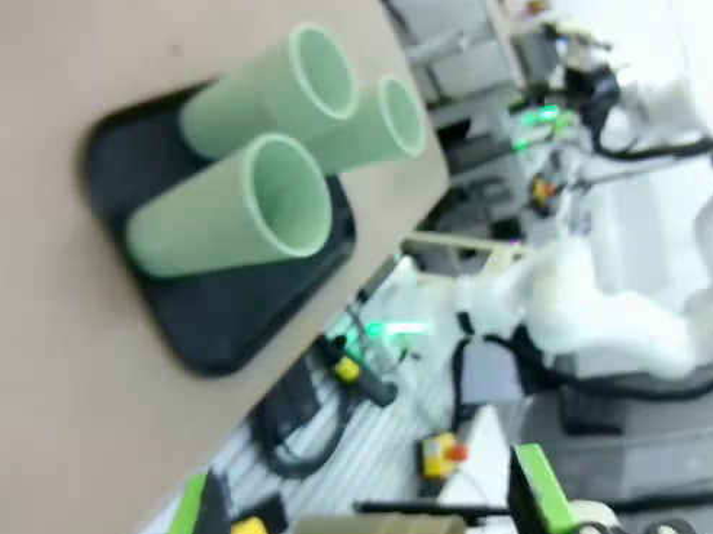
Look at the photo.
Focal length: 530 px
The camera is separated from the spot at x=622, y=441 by 119.0 inches.
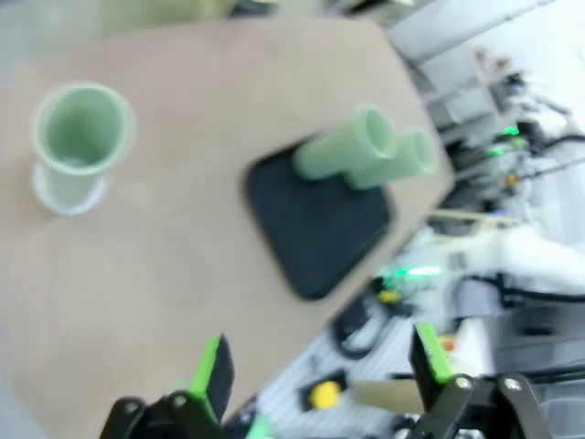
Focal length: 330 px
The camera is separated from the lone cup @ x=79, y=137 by 12.3 inches.
